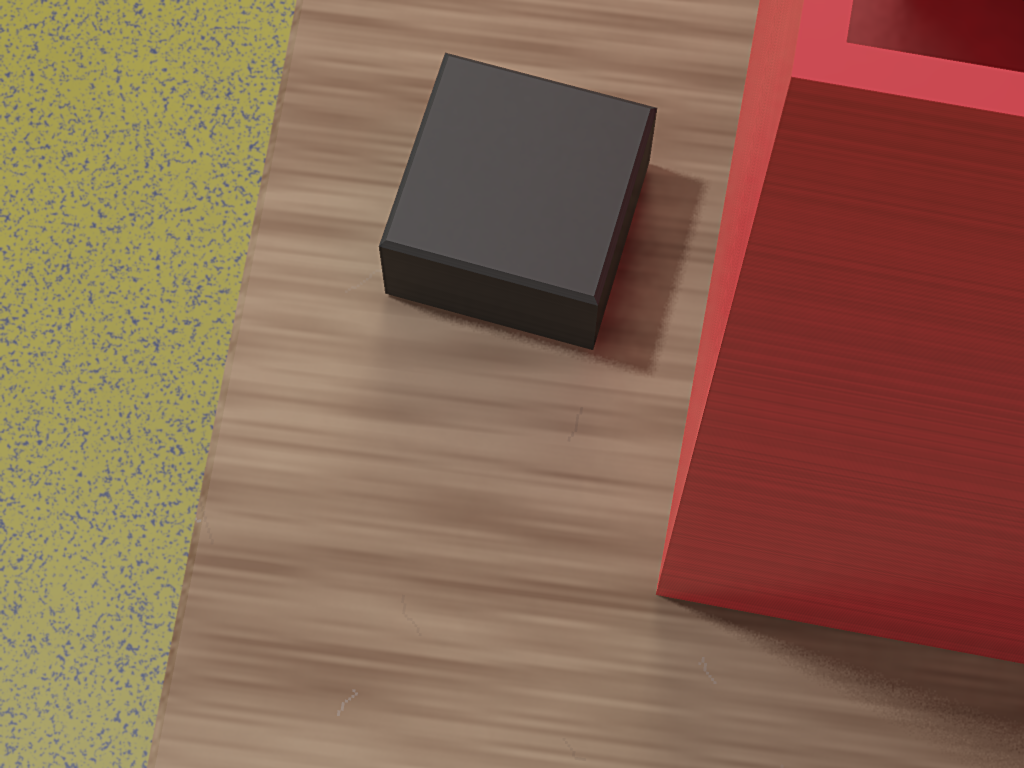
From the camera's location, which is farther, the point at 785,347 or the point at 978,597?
the point at 978,597

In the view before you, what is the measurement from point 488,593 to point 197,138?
3.664 ft

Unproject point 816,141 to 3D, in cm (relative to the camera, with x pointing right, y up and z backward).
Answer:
(3.4, 2.7, -24.1)

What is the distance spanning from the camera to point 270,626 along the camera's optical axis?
433mm

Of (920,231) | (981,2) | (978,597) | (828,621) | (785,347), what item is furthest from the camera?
(981,2)

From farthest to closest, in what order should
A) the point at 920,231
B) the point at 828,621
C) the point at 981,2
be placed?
the point at 981,2, the point at 828,621, the point at 920,231

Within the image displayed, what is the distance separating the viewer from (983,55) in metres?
0.475

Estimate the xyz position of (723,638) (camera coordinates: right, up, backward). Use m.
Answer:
(0.043, -0.052, -0.432)

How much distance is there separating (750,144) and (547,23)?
0.491 feet

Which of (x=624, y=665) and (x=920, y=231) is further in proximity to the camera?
(x=624, y=665)

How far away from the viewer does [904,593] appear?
401 mm

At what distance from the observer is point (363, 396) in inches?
17.72

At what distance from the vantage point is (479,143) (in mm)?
440

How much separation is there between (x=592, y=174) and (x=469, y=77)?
34mm

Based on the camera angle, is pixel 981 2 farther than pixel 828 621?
Yes

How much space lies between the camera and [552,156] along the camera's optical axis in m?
0.439

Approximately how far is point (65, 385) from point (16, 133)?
0.642ft

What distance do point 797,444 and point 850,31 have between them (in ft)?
0.556

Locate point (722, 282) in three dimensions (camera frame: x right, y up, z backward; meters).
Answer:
(0.035, 0.017, -0.358)

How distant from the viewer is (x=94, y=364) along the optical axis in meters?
1.450

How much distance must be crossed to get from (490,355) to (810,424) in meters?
0.137

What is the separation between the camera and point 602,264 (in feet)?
1.413

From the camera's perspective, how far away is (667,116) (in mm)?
473
